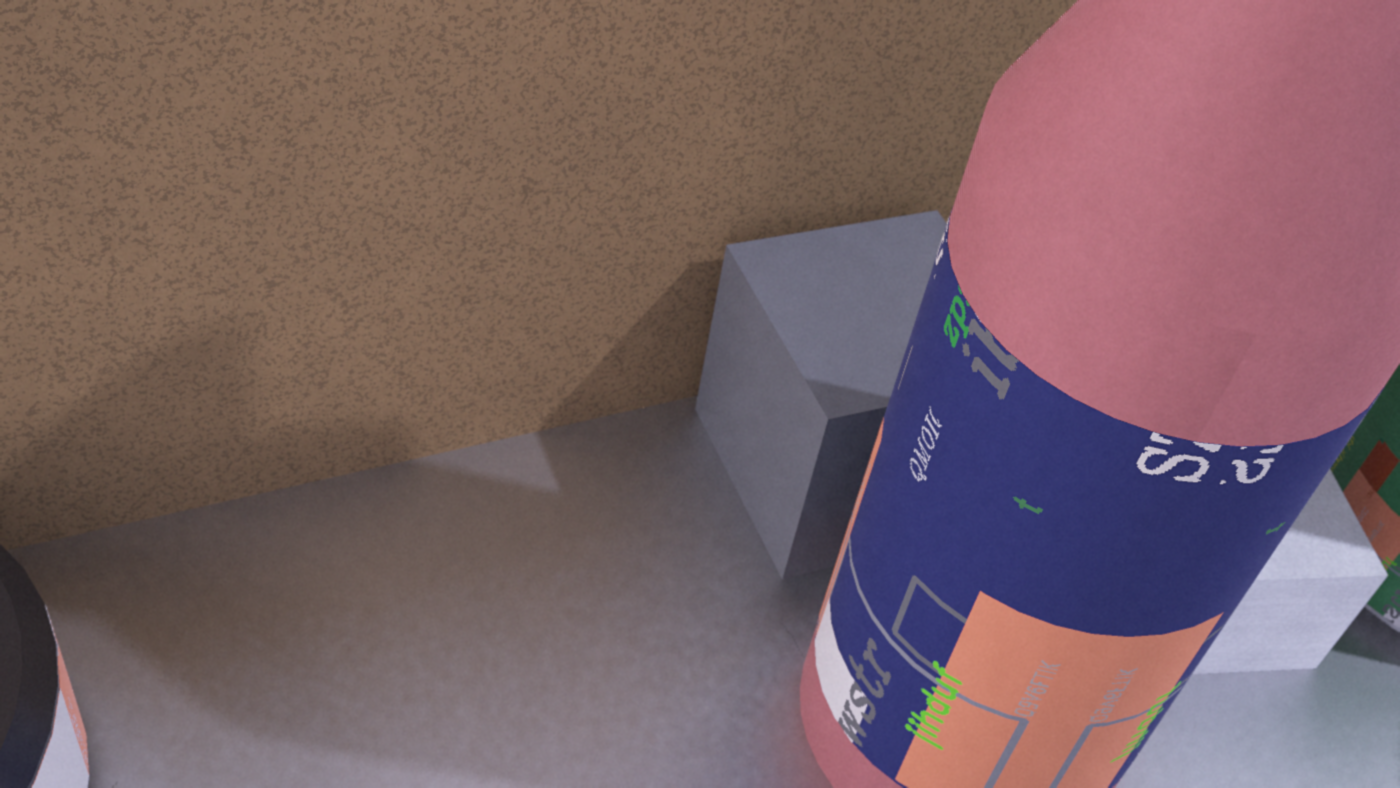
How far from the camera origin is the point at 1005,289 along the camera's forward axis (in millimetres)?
173

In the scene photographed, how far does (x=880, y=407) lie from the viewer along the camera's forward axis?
9.91 inches

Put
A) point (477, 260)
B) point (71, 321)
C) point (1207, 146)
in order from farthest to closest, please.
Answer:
1. point (477, 260)
2. point (71, 321)
3. point (1207, 146)

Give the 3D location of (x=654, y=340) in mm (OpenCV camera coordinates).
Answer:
(-9, -10, 292)

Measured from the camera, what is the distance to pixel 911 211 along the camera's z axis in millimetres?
295

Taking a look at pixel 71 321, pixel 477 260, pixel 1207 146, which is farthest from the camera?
pixel 477 260

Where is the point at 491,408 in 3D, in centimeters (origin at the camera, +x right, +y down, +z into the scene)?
(-4.0, 0.3, 28.7)

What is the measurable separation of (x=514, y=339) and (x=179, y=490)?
0.216 ft

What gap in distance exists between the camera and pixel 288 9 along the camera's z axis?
0.209 metres

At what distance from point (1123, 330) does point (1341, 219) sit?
2.4cm

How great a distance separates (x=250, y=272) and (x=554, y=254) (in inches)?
2.08

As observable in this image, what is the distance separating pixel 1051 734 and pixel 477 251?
122 mm

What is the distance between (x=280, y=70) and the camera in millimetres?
216

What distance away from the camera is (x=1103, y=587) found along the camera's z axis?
0.191m

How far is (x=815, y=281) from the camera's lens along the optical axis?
27.2 cm

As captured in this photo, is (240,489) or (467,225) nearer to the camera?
(467,225)

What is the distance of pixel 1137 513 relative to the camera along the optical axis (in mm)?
180

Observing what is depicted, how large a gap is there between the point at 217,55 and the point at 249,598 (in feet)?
0.326

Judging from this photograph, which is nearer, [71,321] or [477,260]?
[71,321]

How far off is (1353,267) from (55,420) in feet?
0.646

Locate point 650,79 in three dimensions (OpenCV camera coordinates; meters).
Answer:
(-0.008, -0.051, 0.244)

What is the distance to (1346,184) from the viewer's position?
152 millimetres

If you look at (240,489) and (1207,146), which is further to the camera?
(240,489)
